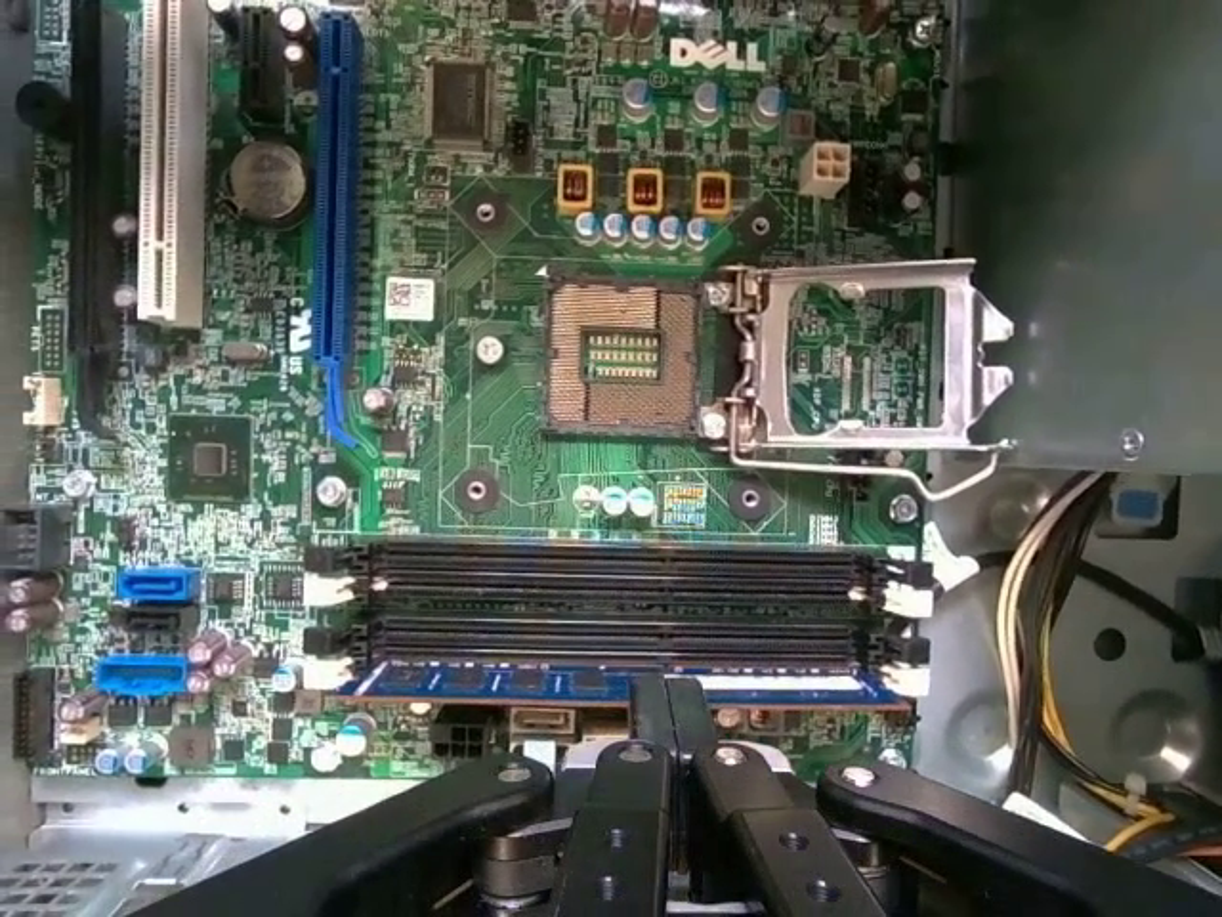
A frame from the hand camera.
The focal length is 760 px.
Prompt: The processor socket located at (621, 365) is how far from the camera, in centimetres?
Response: 20.5

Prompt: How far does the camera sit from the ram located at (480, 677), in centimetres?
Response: 19.0

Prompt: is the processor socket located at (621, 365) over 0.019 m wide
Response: Yes

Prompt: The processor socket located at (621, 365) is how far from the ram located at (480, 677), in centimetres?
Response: 8.9

